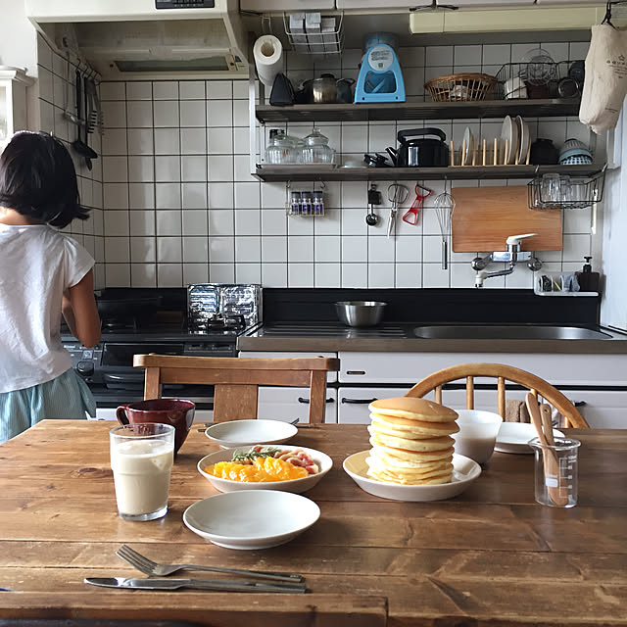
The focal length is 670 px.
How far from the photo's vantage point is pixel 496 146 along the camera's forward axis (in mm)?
2885

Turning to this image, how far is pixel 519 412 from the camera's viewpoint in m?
1.93

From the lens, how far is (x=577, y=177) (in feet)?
9.99

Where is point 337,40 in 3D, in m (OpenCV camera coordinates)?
(0.10, -1.14, 2.82)

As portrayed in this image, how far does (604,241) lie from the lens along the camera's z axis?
304cm

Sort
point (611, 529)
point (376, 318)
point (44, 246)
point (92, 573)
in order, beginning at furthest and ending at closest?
point (376, 318) > point (44, 246) > point (611, 529) > point (92, 573)

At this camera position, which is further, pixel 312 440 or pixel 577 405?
pixel 577 405

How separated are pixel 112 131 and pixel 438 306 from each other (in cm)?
177

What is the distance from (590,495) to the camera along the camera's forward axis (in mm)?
1012

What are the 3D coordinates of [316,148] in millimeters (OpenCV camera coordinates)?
(15, -722, 2947)

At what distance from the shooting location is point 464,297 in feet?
10.3

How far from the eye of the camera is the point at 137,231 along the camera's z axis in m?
3.29

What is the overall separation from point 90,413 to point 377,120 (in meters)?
1.94

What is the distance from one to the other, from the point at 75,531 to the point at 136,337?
185cm

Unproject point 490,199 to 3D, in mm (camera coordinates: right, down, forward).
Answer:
(814, -525, 3102)

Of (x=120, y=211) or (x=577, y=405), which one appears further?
(x=120, y=211)

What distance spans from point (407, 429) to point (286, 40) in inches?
96.4

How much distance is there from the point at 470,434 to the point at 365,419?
1.43 meters

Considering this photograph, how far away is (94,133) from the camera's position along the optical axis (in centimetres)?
318

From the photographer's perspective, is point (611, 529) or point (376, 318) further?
point (376, 318)

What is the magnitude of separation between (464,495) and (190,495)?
0.41m

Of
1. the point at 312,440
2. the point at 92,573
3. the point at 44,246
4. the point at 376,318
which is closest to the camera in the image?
the point at 92,573

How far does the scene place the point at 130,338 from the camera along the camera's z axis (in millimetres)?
2662
